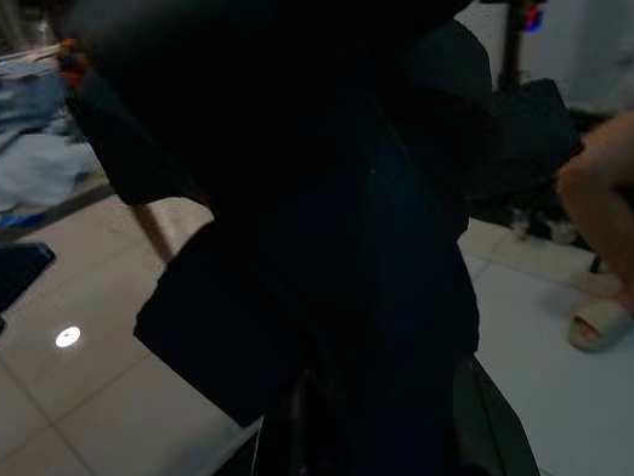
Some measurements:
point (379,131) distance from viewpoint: 64 mm.
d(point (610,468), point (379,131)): 1025 mm.
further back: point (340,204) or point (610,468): Point (610,468).
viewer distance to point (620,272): 1047 mm.
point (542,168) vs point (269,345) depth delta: 24 mm.
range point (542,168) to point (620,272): 1133 mm.
